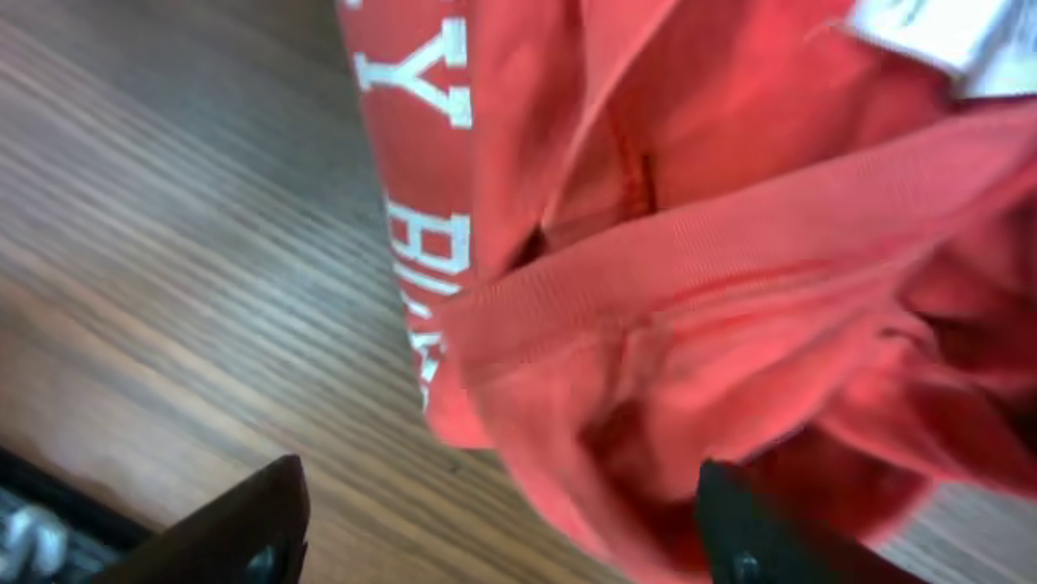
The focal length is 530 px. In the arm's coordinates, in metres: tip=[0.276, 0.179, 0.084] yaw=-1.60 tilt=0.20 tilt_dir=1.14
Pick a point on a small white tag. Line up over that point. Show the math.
Small white tag: pixel (937, 31)
Going straight down, the gripper lands at: (564, 295)
Offset right in the image ~ 0.062 m
Offset up in the image ~ 0.076 m
Image right, in the arm's axes = (cos(yaw), sin(yaw)) = (cos(-1.60), sin(-1.60)) = (-0.029, -1.000)
Image up, in the arm's axes = (-sin(yaw), cos(yaw)) = (1.000, -0.029)
Move = offset right * image right + offset up * image up = 0.062 * (-0.029, -1.000) + 0.076 * (1.000, -0.029) = (0.074, -0.064) m
New position = tip + move = (0.276, 0.179) + (0.074, -0.064) = (0.350, 0.115) m
Length of the move = sqrt(0.074**2 + (-0.064)**2) = 0.098 m
Lined up before moving (within 0.02 m)? 0.098 >= 0.02, so no
